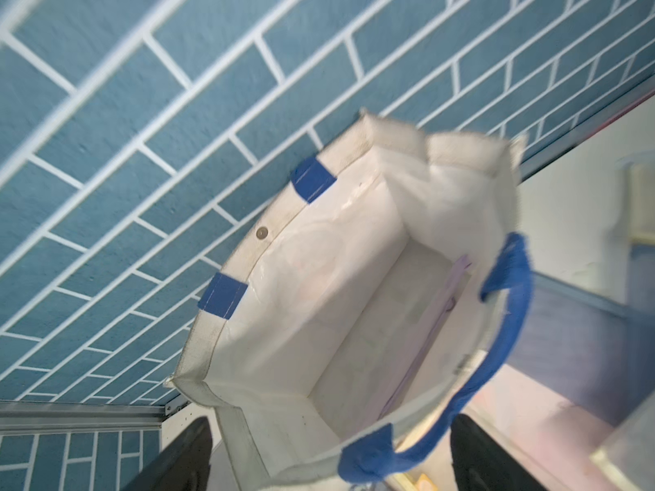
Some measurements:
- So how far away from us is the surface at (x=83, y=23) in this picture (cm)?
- 18.1 centimeters
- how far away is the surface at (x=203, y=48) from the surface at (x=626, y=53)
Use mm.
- 499 millimeters
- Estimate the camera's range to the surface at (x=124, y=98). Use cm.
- 21.3 centimeters
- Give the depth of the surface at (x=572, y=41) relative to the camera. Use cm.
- 31.5 centimeters
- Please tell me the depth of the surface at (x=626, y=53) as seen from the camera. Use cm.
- 35.5 centimeters
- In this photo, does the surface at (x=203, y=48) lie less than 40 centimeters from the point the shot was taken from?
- yes
